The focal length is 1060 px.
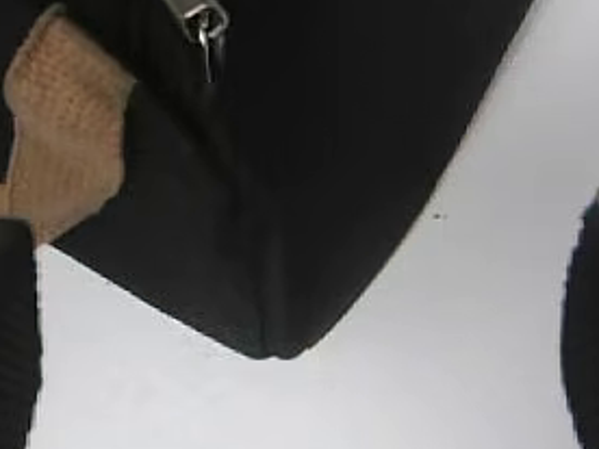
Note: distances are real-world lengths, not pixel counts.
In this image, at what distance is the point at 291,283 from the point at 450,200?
106 millimetres

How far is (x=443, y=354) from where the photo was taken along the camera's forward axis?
0.379 m

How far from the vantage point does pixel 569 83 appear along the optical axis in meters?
0.368

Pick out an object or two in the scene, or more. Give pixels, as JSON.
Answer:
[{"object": "bag", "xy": [330, 31]}]

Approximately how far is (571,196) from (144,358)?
16.3cm

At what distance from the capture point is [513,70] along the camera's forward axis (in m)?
0.371

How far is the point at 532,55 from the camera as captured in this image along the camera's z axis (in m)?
0.370

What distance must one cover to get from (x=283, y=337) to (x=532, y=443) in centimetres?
11.4

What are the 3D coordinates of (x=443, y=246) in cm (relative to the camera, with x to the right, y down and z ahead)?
(5.1, 0.7, 37.7)

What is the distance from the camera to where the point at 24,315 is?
118mm

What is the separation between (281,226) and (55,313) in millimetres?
156

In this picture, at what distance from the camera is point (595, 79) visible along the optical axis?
1.203 feet

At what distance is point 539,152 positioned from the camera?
0.371 metres

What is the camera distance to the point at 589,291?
113 millimetres

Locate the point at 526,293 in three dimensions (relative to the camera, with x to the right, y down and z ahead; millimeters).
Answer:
(78, 24, 374)
